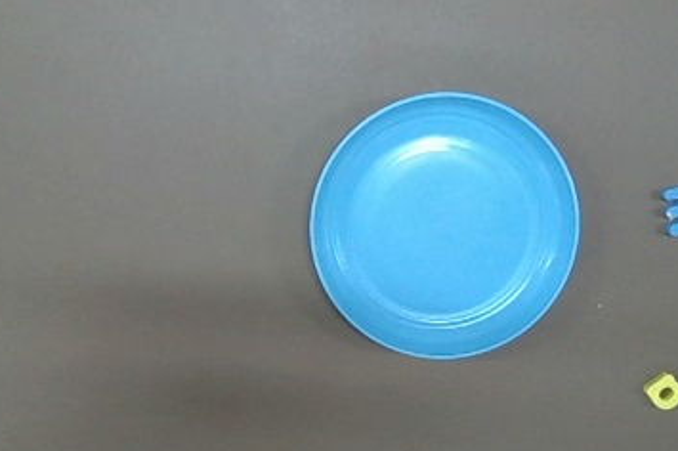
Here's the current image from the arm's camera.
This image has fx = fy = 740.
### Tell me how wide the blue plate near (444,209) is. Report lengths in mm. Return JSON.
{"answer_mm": 196}

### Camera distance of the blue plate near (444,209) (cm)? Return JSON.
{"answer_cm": 55.9}

